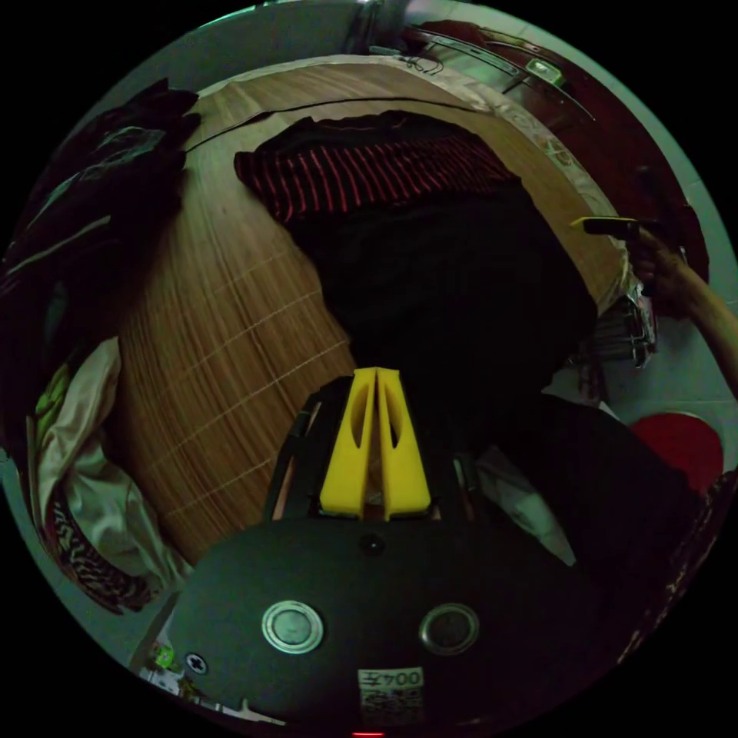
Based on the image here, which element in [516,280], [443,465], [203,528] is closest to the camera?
[443,465]

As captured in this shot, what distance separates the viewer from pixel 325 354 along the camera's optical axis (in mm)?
244

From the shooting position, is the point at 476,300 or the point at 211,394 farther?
the point at 476,300

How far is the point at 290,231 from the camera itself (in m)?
0.24

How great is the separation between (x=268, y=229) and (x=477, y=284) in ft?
1.01

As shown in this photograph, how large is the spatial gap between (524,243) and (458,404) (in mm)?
343

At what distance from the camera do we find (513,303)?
28.6cm

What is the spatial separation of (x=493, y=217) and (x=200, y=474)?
0.62 metres

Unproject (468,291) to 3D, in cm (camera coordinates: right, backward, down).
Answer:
(13.6, -27.3, -11.8)

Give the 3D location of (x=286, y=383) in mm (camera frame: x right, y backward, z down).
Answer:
(-97, -235, 9)

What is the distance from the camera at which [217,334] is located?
0.734ft

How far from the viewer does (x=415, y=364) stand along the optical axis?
254 mm

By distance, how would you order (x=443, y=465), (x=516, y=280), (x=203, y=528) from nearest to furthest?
(x=443, y=465) → (x=203, y=528) → (x=516, y=280)

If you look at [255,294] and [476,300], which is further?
[476,300]

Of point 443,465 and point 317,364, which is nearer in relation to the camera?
point 443,465

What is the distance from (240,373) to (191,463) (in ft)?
0.46

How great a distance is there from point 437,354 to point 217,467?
12.14 inches

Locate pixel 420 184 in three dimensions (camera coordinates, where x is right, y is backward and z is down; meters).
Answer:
(0.081, -0.268, -0.315)

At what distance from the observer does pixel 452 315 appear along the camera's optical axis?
10.45 inches

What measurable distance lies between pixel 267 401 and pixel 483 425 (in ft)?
0.91

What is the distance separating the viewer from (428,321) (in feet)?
0.85

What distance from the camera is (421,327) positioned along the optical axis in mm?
257

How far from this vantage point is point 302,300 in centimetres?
24.3
